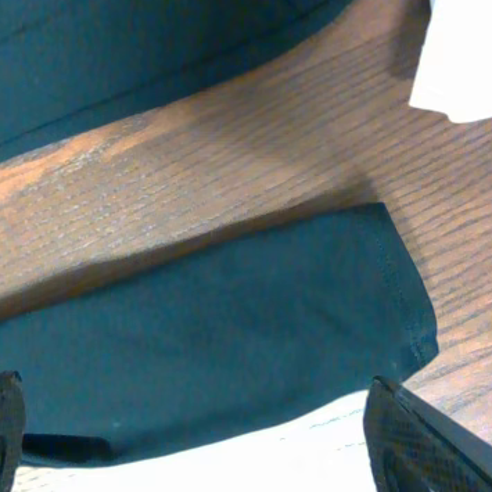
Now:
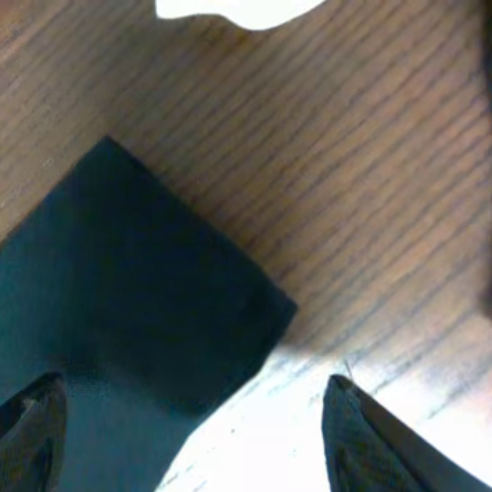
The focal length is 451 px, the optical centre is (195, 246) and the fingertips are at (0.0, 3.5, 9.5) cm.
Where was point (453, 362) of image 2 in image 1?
out of view
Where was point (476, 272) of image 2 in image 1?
out of view
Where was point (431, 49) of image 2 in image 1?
out of view
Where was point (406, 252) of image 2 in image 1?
out of view
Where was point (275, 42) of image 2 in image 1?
[459, 130]
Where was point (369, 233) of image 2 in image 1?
[481, 269]
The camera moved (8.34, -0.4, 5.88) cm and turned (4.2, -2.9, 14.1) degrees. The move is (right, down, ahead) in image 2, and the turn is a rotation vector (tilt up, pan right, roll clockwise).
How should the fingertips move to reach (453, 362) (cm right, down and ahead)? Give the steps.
Match in image 1: out of view, so can't triangulate
Estimated depth ≈ 12.3 cm
Right of the camera = (x - centre x) · depth / focal length = (453 - 195) · 12.3 / 451 = 7.0 cm
Down from the camera = (y - centre y) · depth / focal length = (362 - 246) · 12.3 / 451 = 3.2 cm
Offset = (right, down, depth) - fingertips = (7.0, 3.2, 12.3) - (0.0, 3.5, 9.5) = (7.0, -0.3, 2.8) cm
Between the fingers? no
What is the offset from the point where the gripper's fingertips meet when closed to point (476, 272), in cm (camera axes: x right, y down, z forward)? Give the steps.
Match in image 1: out of view, so can't triangulate
Estimated depth ≈ 12.1 cm
Right of the camera = (x - centre x) · depth / focal length = (476 - 195) · 12.1 / 451 = 7.5 cm
Down from the camera = (y - centre y) · depth / focal length = (272 - 246) · 12.1 / 451 = 0.7 cm
Offset = (right, down, depth) - fingertips = (7.5, 0.7, 12.1) - (0.0, 3.5, 9.5) = (7.5, -2.8, 2.6) cm
Between the fingers? no
